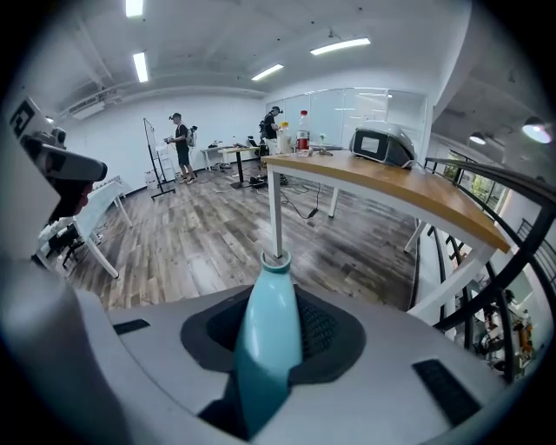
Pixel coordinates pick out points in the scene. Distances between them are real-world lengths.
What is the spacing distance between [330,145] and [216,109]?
4.062m

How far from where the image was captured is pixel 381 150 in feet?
1.845

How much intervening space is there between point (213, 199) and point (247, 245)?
1363 mm

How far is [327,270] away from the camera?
37.32 inches

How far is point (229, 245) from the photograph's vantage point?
1.197m

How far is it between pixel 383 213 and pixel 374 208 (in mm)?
165

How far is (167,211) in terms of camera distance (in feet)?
5.949

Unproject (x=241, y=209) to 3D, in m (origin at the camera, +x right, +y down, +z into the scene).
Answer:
(-0.510, -0.174, 1.780)

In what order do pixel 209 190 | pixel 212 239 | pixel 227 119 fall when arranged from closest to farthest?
1. pixel 212 239
2. pixel 209 190
3. pixel 227 119

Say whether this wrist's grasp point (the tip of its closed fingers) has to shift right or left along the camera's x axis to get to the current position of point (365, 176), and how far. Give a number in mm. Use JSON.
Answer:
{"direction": "right", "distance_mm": 263}

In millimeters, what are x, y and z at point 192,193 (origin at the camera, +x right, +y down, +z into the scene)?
(-1768, -584, 2417)

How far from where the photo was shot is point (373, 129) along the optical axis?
1.824 ft

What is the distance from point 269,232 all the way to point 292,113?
454.9cm

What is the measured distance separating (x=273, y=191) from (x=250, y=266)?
24.30 inches

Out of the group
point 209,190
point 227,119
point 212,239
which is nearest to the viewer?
point 212,239

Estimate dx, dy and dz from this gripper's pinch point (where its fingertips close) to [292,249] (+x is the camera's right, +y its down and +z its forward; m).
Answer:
(0.135, 0.192, 1.049)

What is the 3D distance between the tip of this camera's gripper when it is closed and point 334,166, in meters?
0.459

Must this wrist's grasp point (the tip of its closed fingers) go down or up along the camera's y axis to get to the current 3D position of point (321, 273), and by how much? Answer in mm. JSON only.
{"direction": "down", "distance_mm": 340}

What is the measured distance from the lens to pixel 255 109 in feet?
14.246

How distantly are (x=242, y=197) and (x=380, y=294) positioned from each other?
2.103 m

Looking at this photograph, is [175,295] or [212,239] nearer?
[175,295]

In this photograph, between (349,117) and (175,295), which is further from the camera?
(349,117)

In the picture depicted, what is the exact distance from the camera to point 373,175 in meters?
0.347

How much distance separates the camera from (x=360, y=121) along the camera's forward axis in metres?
2.510

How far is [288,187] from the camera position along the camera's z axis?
97.55 inches

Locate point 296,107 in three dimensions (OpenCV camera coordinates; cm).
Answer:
(62.2, -379.8, 354.3)

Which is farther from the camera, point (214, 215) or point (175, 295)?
point (214, 215)
